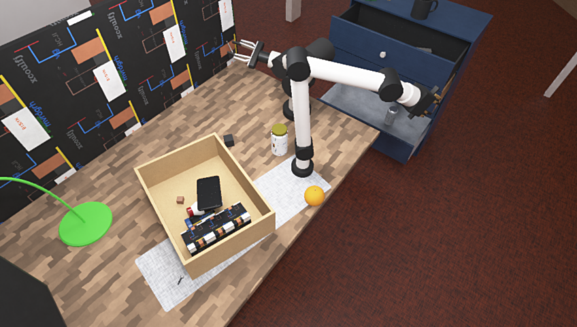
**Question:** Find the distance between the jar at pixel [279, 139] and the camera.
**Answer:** About 125.3 cm from the camera.

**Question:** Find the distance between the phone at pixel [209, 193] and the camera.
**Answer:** About 108.6 cm from the camera.

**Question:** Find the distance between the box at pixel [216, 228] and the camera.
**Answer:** About 105.0 cm from the camera.

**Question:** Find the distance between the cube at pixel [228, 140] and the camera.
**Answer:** About 133.2 cm from the camera.

